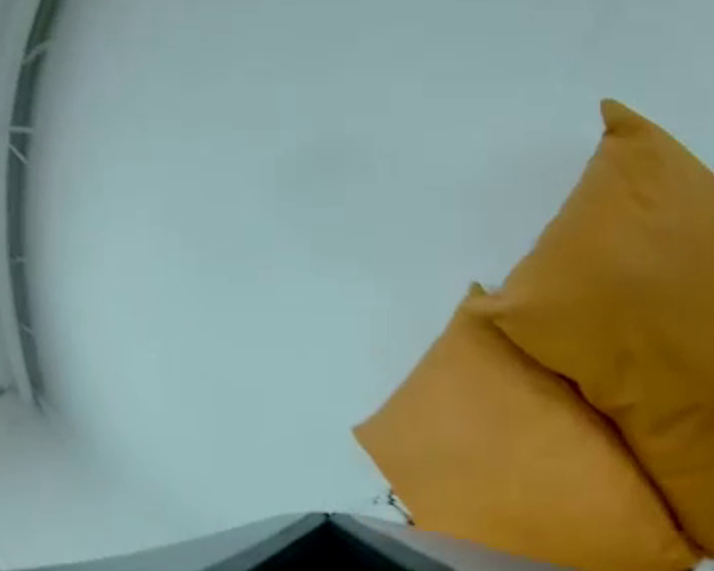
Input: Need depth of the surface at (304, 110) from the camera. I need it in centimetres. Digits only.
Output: 59.0
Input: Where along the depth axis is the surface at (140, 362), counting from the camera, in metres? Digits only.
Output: 0.907
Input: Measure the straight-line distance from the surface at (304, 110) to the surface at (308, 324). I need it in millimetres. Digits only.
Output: 449
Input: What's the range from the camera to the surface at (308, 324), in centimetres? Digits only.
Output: 67.6
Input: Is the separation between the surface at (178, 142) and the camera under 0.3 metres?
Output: No
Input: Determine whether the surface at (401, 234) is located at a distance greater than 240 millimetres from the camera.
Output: Yes
